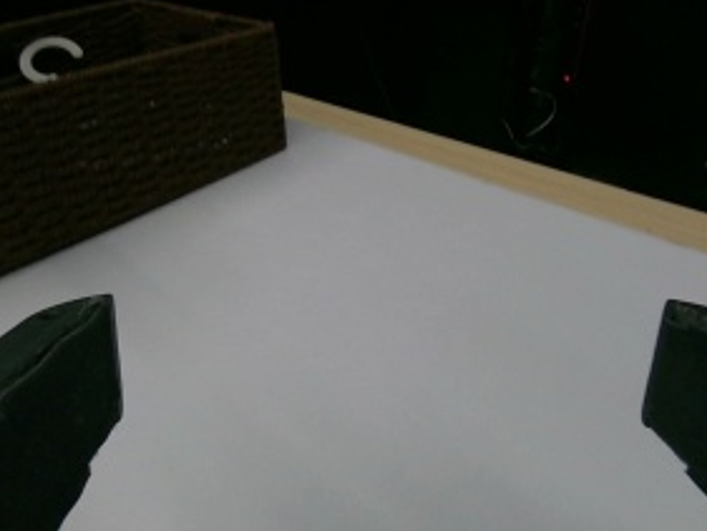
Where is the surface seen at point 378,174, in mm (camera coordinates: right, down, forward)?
(23, -83, 507)

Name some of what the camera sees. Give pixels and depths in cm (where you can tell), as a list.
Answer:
- basket [46,159]: 38.6 cm
- small white C-shaped ring [49,59]

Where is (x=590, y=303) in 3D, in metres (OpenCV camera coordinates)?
(0.149, 0.024, 0.353)

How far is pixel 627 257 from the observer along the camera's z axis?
389mm

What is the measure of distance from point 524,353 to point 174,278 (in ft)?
0.795

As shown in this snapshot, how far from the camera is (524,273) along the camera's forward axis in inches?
15.01

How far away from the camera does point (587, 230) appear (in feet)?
1.371

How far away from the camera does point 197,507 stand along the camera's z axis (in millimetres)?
248

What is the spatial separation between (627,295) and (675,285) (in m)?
0.034

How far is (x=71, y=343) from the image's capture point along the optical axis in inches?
2.93

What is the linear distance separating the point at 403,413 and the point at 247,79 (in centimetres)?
34.4

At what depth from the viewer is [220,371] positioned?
1.036 ft

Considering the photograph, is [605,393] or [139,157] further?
[139,157]

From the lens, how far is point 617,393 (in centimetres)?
29.3

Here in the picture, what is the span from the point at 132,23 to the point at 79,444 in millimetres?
725

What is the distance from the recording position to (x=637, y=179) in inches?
59.80

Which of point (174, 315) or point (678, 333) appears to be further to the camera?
point (174, 315)

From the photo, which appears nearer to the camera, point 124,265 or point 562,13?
point 124,265
